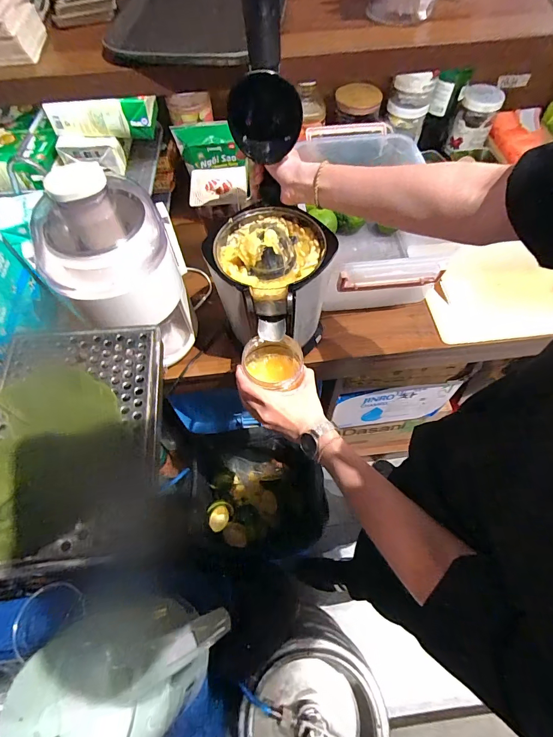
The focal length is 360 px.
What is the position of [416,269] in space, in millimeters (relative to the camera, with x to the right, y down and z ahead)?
(223, -159, 568)

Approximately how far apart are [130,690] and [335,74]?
2.658 ft

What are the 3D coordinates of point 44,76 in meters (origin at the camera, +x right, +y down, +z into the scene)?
(-0.327, -0.412, 0.503)

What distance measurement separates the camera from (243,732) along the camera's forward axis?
0.57 metres

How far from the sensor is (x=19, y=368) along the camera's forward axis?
0.37 metres

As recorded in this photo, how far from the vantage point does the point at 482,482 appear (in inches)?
13.25

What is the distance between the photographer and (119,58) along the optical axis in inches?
19.50

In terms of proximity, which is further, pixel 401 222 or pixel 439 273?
pixel 439 273

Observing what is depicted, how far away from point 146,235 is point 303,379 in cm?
31.9

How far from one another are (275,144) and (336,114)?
16.42 inches

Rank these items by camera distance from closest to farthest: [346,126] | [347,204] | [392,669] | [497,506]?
1. [497,506]
2. [347,204]
3. [346,126]
4. [392,669]

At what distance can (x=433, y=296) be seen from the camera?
66.4 cm

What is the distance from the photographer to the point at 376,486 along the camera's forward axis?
0.37m

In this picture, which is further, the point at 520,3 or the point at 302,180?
the point at 520,3

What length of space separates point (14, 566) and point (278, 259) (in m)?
0.41

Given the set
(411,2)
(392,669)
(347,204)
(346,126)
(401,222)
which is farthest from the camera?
(392,669)

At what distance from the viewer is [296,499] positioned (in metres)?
0.99

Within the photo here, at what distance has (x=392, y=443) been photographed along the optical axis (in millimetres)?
1232

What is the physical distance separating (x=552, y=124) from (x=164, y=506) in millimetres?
1274

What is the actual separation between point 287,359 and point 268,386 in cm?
9.5

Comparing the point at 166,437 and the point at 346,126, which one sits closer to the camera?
the point at 346,126

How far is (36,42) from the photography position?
52.4cm

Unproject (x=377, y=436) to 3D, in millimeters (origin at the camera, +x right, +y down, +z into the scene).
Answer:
(332, 224, 1177)
